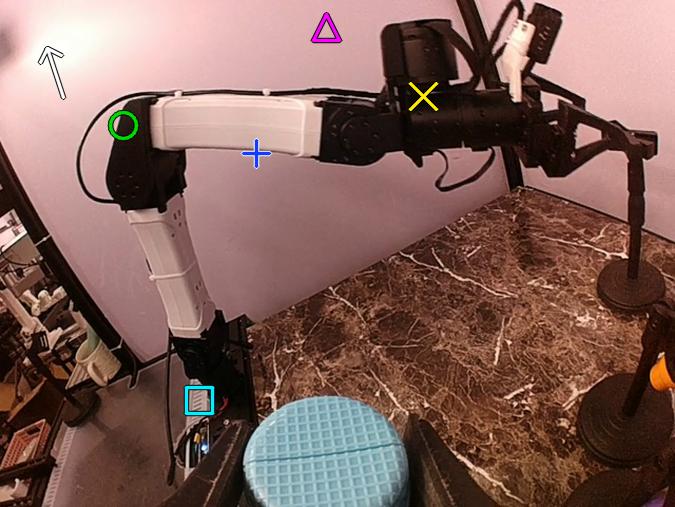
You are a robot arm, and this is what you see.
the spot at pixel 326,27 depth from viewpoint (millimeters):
595
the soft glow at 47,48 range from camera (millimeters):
459
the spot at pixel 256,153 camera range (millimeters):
648
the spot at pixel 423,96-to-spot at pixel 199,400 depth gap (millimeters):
260
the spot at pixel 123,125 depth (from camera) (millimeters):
317
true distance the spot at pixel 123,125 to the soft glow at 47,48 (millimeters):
428
